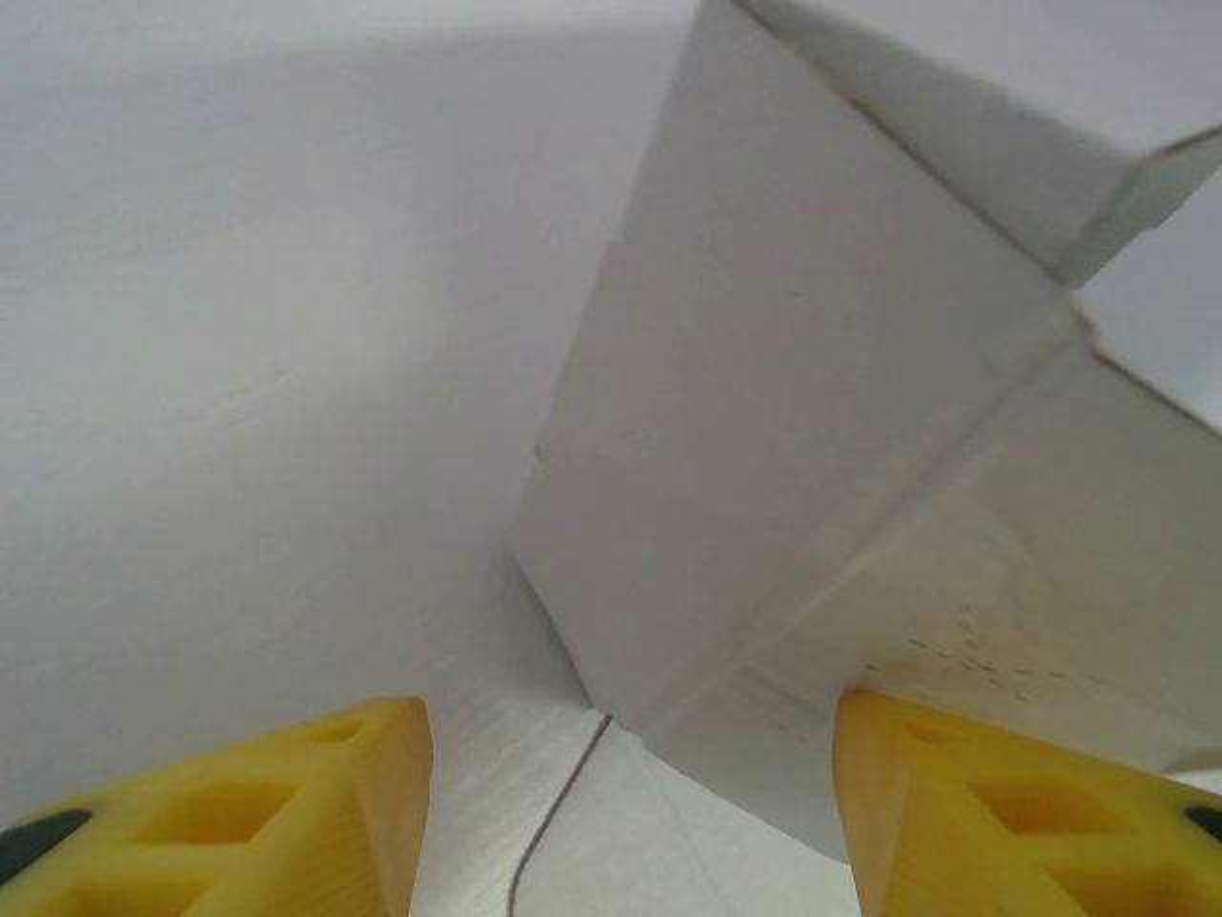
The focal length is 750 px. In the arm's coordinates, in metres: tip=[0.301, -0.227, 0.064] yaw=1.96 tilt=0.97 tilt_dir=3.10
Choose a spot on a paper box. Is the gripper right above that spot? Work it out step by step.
Paper box: at (802, 438)
Spot straight below the gripper: (481, 743)
Offset right in the image ≈ 0.001 m
Offset up in the image ≈ 0.028 m
Image right, in the arm's axes = (cos(yaw), sin(yaw)) = (cos(1.96), sin(1.96)) = (-0.379, 0.925)
Image up, in the arm's axes = (-sin(yaw), cos(yaw)) = (-0.925, -0.379)
Move = offset right × image right + offset up × image up = 0.001 × (-0.379, 0.925) + 0.028 × (-0.925, -0.379) = (-0.026, -0.010) m
Target = tip + move = (0.301, -0.227) + (-0.026, -0.010) = (0.275, -0.237) m
Length of the move = √((-0.026)² + (-0.010)²) = 0.028 m
Lined up (within 0.02 m)? 0.028 ≥ 0.02, so no
